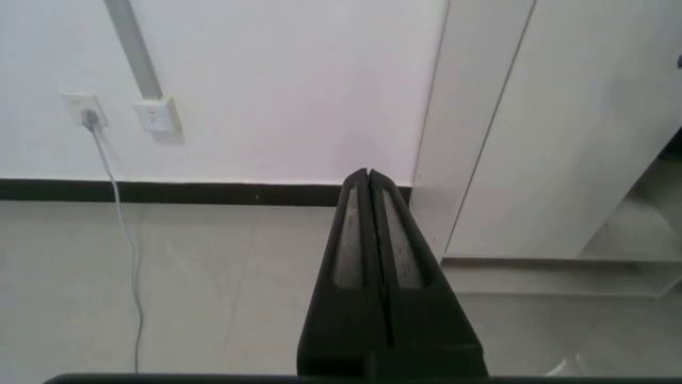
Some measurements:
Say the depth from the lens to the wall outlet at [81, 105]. I'd estimate 0.598 m.
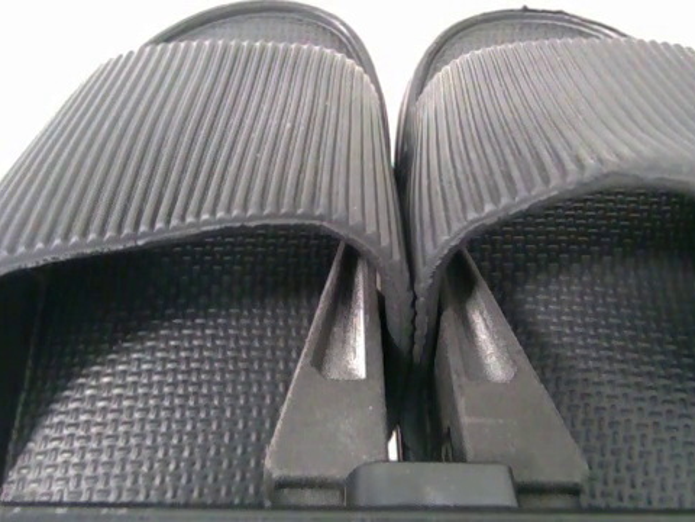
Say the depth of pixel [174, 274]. I'd estimate 0.109 m.
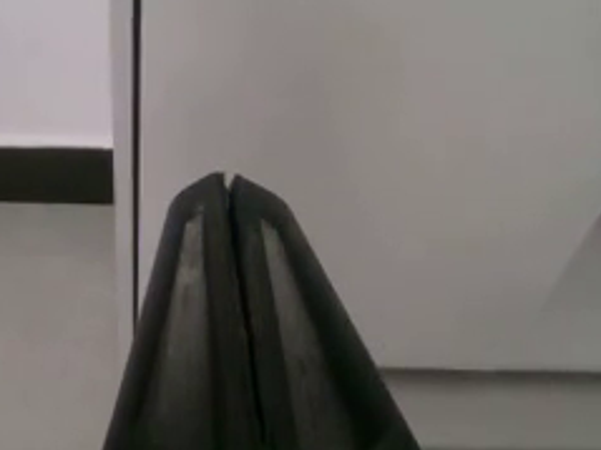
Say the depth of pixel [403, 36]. I'd estimate 0.298 m.
